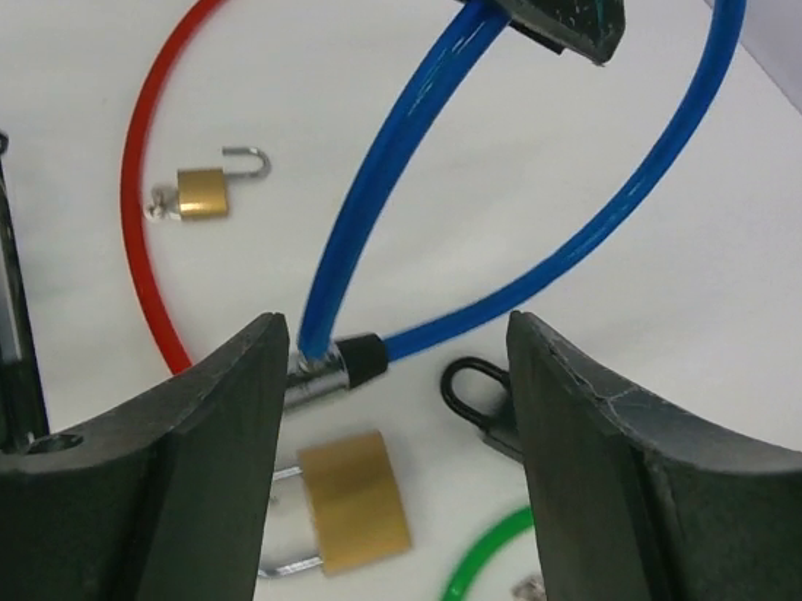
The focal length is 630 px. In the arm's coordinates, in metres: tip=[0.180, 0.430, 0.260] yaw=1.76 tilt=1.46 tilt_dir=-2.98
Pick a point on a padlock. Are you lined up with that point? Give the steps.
Padlock: pixel (346, 473)
Going straight down, the gripper lands at: (323, 510)
Error right in the image ~ 0.011 m
Error up in the image ~ 0.020 m
Image right, in the arm's axes = (cos(yaw), sin(yaw)) = (cos(1.76), sin(1.76)) = (-0.188, 0.982)
Image up, in the arm's axes = (-sin(yaw), cos(yaw)) = (-0.982, -0.188)
Move = error right * image right + error up * image up = 0.011 * (-0.188, 0.982) + 0.020 * (-0.982, -0.188) = (-0.022, 0.007) m
Goal = tip + move = (0.180, 0.430) + (-0.022, 0.007) = (0.158, 0.437) m
Length of the move = sqrt((-0.022)**2 + 0.007**2) = 0.023 m
Lined up (within 0.02 m)? 0.023 >= 0.02, so no
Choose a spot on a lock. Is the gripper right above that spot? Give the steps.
Lock: pixel (196, 200)
Going straight down, the gripper lands at: (323, 510)
Error right in the image ~ -0.100 m
Error up in the image ~ 0.194 m
Image right, in the arm's axes = (cos(yaw), sin(yaw)) = (cos(1.76), sin(1.76)) = (-0.188, 0.982)
Image up, in the arm's axes = (-sin(yaw), cos(yaw)) = (-0.982, -0.188)
Move = error right * image right + error up * image up = -0.100 * (-0.188, 0.982) + 0.194 * (-0.982, -0.188) = (-0.172, -0.135) m
Goal = tip + move = (0.180, 0.430) + (-0.172, -0.135) = (0.008, 0.295) m
Length of the move = sqrt((-0.172)**2 + (-0.135)**2) = 0.219 m
Lined up (within 0.02 m)? 0.219 >= 0.02, so no
